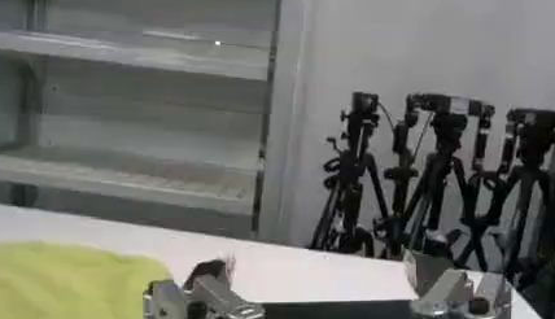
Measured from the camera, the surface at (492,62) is 160.7 cm away.
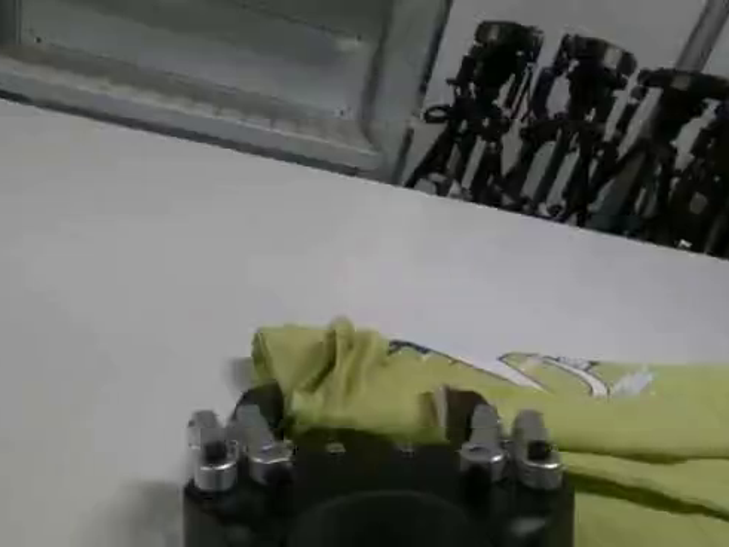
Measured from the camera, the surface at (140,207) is 37.2 cm away.
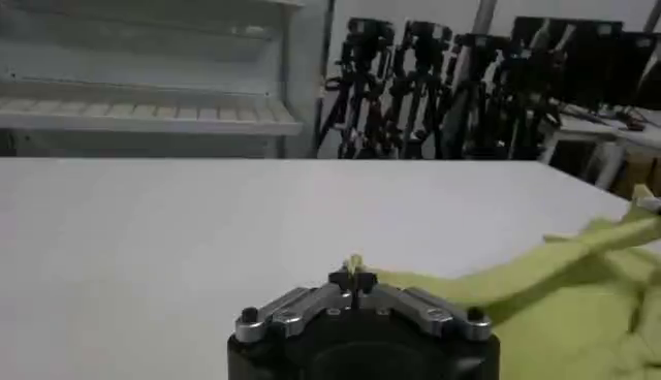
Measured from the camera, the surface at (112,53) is 113.0 cm away.
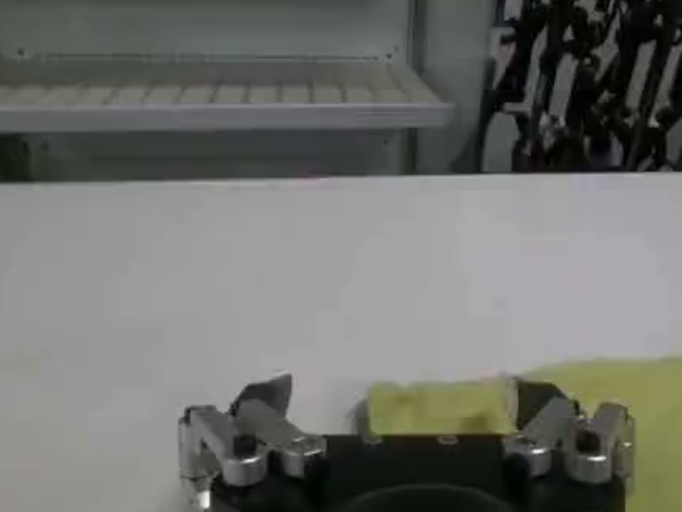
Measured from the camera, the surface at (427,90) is 98.7 cm away.
